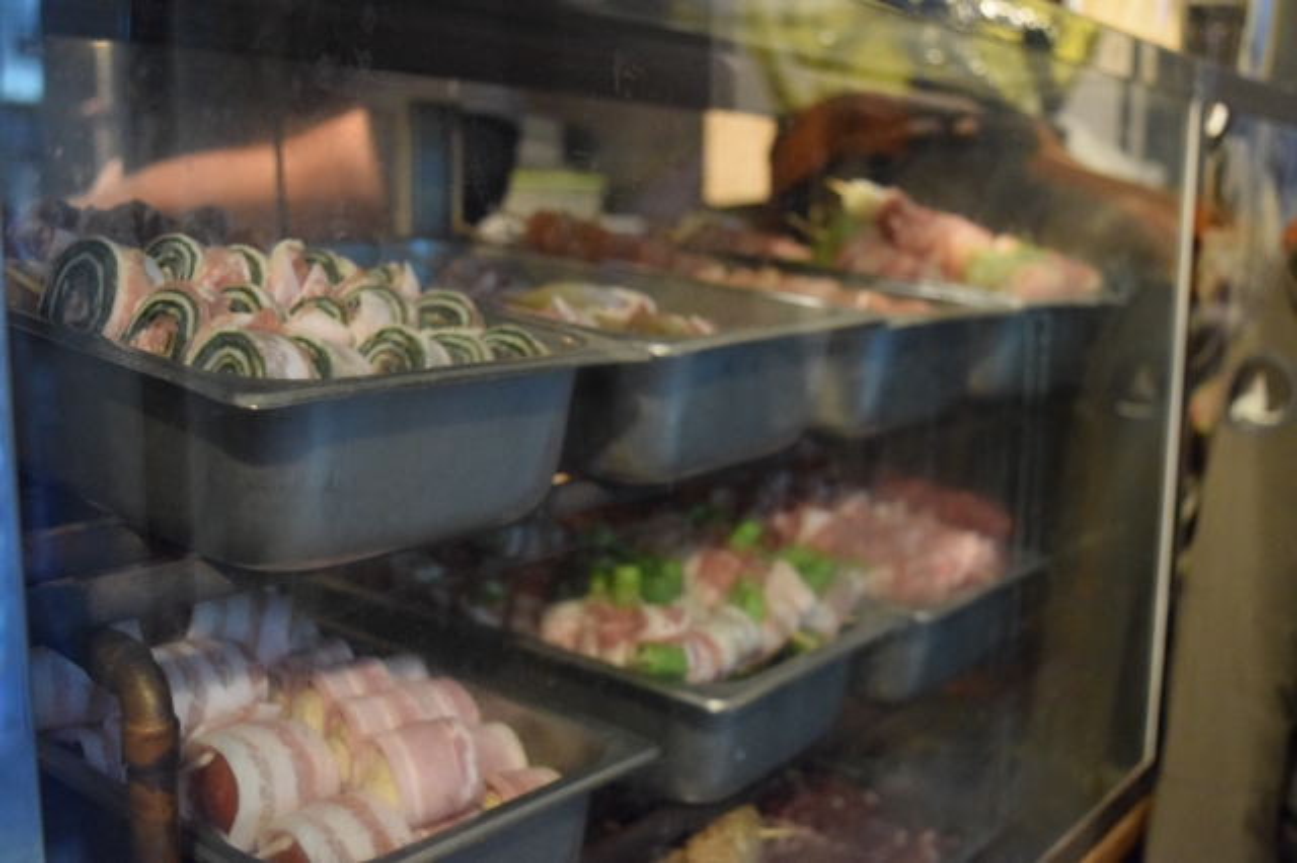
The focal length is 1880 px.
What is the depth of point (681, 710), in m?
0.881
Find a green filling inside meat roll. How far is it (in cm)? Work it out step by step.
Pixel: (84, 284)
Endpoints: (63, 325), (106, 240)
Apparent size = √((106 - 63)² + (325 - 240)²) = 95 px
Actual size ≈ 3.3 cm
Depth = focal length × actual size / apparent size = 1880 × 3.3 / 95 = 65.3 cm
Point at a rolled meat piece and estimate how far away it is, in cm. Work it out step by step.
Pixel: (258, 776)
Endpoints: (191, 799), (327, 752)
Apparent size = √((327 - 191)² + (799 - 752)²) = 144 px
Actual size ≈ 5.3 cm
Depth = focal length × actual size / apparent size = 1880 × 5.3 / 144 = 69.2 cm
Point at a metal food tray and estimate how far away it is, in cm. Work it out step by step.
Pixel: (294, 446)
Endpoints: (21, 440), (556, 452)
Apparent size = √((556 - 21)² + (452 - 440)²) = 535 px
Actual size ≈ 18.1 cm
Depth = focal length × actual size / apparent size = 1880 × 18.1 / 535 = 63.6 cm
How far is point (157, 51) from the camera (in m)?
0.710
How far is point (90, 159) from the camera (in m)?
0.689
